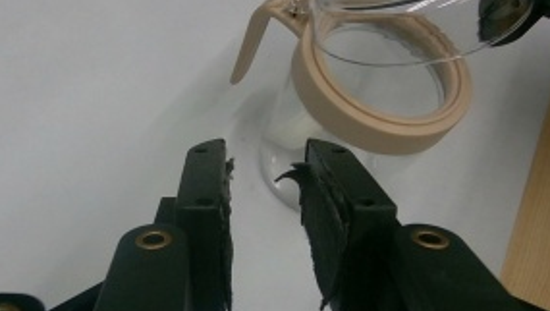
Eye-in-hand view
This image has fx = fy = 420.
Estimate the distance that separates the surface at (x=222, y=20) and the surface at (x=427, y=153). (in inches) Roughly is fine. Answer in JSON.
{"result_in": 7}
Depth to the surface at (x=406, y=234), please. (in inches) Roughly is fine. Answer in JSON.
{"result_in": 3}
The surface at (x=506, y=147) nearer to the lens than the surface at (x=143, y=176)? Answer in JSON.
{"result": false}
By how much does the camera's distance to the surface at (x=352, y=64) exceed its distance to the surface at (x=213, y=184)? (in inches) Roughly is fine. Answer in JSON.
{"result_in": 4}
